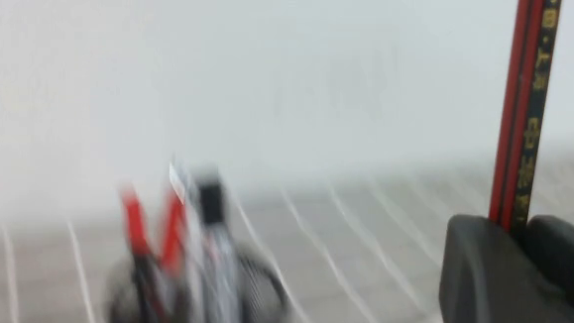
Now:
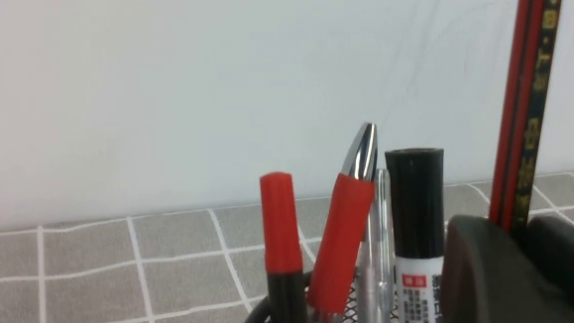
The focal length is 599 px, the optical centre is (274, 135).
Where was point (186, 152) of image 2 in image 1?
[114, 180]
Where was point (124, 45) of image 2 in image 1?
[64, 109]
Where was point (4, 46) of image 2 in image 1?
out of view
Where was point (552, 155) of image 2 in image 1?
[396, 171]
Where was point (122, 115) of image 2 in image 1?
[65, 156]
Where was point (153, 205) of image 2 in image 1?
[91, 219]
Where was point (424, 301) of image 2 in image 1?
[215, 263]
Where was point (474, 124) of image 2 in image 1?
[330, 152]
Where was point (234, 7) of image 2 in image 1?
[141, 81]
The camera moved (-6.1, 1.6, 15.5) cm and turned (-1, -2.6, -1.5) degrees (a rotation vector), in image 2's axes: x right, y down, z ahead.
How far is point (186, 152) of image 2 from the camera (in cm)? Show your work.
Match in image 1: (114, 180)
Lens distortion: small
Without the rotation = (114, 180) rotated by (1, 2.6, 1.5) degrees = (142, 165)
Parallax in x = 142 - 186 = -44 px
Pixels from centre = 142 - 274 = -132 px
Depth = (focal length * move right - pixels from centre * move ahead) / parallax = (599 * (-6.1) - (-132) * 15.5) / (-44) = (-3653.9 - (-2046)) / (-44) = -1607.9 / (-44) = 36.5 cm
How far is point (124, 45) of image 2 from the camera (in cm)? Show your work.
Match in image 1: (64, 109)
Lens distortion: small
Without the rotation = (64, 109) rotated by (1, 2.6, 1.5) degrees = (95, 94)
Parallax in y = 94 - 45 = 49 px
Pixels from centre = 94 - 135 = -41 px
Depth = (focal length * move down - pixels from centre * move ahead) / parallax = (599 * 1.6 - (-41) * 15.5) / 49 = (958.4 - (-635.5)) / 49 = 1593.9 / 49 = 32.5 cm
